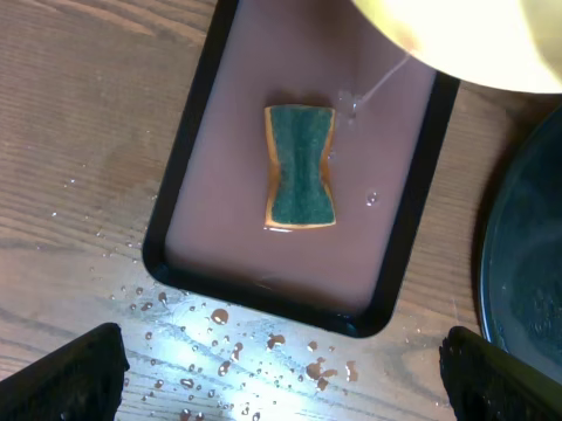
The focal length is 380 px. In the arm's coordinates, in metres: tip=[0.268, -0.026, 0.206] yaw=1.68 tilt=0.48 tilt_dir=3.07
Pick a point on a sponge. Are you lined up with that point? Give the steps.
Sponge: pixel (299, 167)
Going straight down, the gripper lands at: (258, 257)
Offset right in the image ≈ 0.029 m
Offset up in the image ≈ 0.070 m
Image right, in the arm's axes = (cos(yaw), sin(yaw)) = (cos(1.68), sin(1.68)) = (-0.109, 0.994)
Image up, in the arm's axes = (-sin(yaw), cos(yaw)) = (-0.994, -0.109)
Move = offset right × image right + offset up × image up = 0.029 × (-0.109, 0.994) + 0.070 × (-0.994, -0.109) = (-0.073, 0.021) m
New position = tip + move = (0.268, -0.026) + (-0.073, 0.021) = (0.195, -0.005) m
Length of the move = √((-0.073)² + 0.021²) = 0.076 m
Lined up (within 0.02 m)? 0.076 ≥ 0.02, so no
